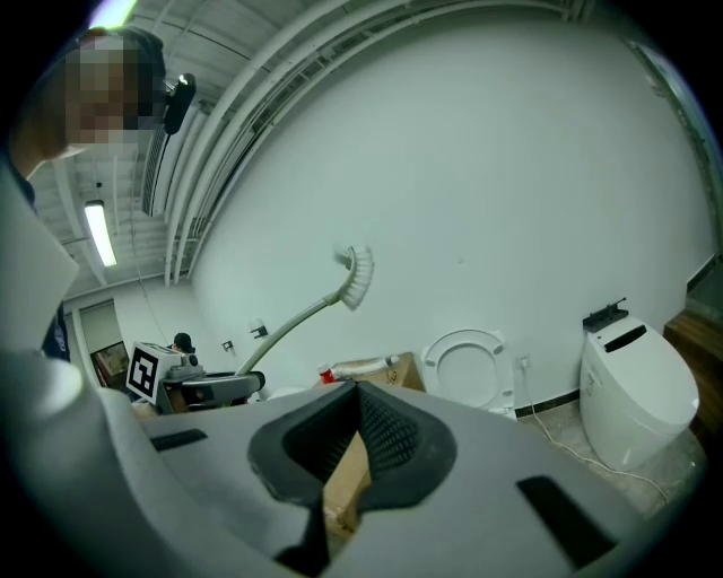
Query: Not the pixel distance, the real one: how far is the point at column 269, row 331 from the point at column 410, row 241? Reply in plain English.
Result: Just about 1.39 m.
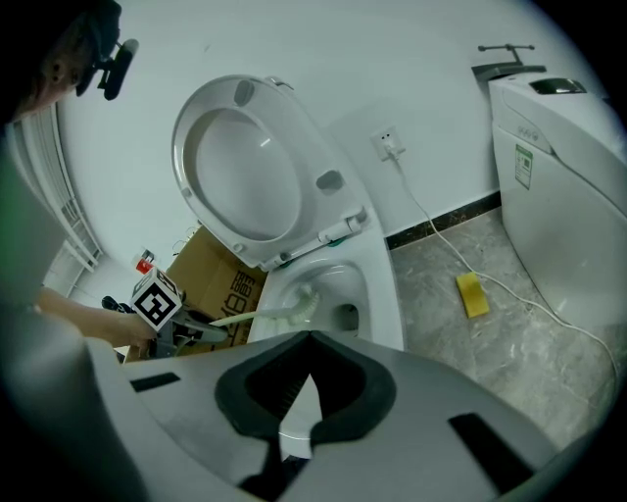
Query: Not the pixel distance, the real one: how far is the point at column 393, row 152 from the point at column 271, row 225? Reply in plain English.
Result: Just about 0.41 m.
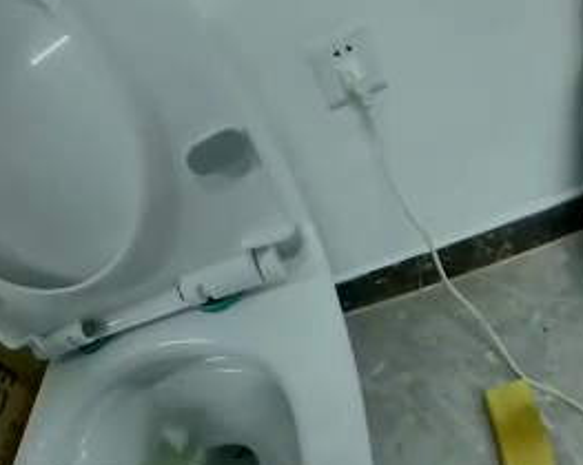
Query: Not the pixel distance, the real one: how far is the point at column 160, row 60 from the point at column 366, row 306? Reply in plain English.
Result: Just about 0.62 m.
